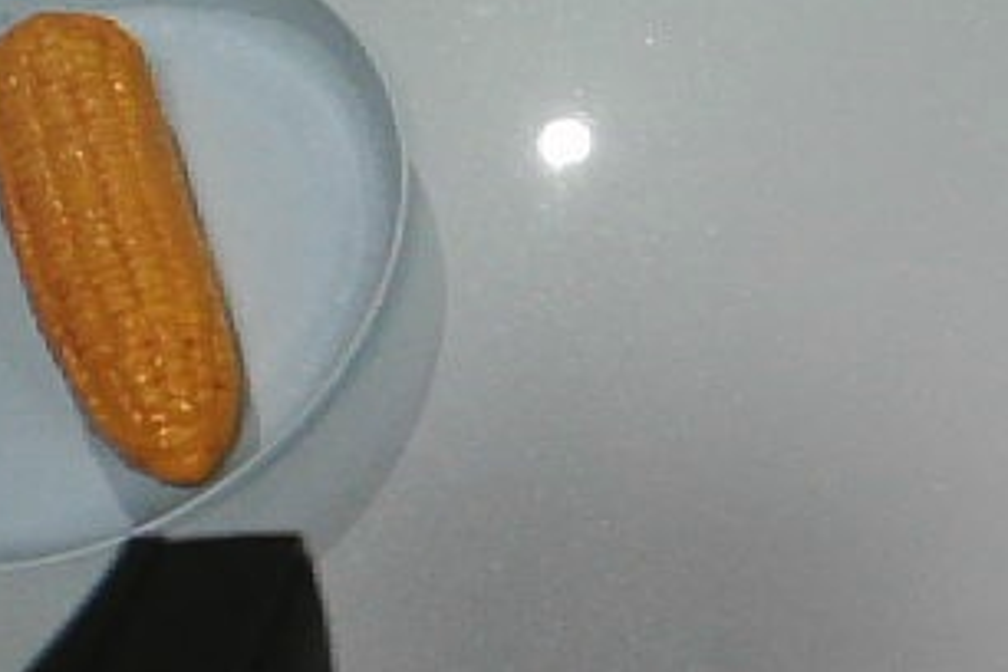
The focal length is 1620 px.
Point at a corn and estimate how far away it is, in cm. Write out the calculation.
Position in the image: (80, 149)
Opposite edges: (35, 18), (190, 481)
Size in pixels = sqrt((190 - 35)^2 + (481 - 18)^2) = 488 px
Actual size ≈ 12.8 cm
Depth = focal length * actual size / size in pixels = 1620 * 12.8 / 488 = 42.5 cm
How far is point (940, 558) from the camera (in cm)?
38.3
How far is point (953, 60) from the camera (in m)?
0.45
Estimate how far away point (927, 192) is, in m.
0.43
